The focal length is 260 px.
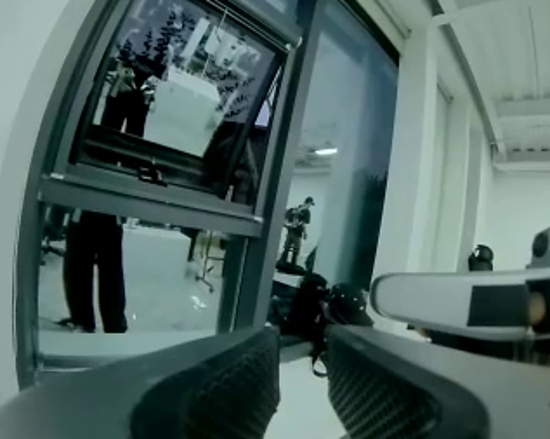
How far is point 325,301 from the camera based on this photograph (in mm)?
1358

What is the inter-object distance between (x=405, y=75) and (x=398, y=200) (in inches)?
34.36

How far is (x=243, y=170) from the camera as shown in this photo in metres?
1.00

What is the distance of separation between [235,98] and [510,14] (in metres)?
2.15

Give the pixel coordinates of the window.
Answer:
(176, 200)

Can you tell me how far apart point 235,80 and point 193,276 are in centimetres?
79.3

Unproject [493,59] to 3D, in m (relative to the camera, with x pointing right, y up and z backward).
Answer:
(1.975, 1.434, -1.647)

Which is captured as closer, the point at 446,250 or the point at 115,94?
the point at 115,94

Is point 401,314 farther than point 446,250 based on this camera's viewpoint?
No

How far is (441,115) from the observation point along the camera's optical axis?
208.0 centimetres

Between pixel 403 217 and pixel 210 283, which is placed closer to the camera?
pixel 210 283

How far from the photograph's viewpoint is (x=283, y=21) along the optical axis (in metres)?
0.93

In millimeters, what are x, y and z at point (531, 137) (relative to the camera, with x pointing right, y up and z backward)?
(3584, 1082, -2567)

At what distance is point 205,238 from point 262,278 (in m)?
0.28

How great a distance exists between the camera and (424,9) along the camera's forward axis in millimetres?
1240

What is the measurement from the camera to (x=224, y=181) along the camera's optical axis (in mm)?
967

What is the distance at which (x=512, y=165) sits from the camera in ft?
9.58

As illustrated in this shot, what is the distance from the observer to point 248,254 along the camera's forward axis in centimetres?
107.5
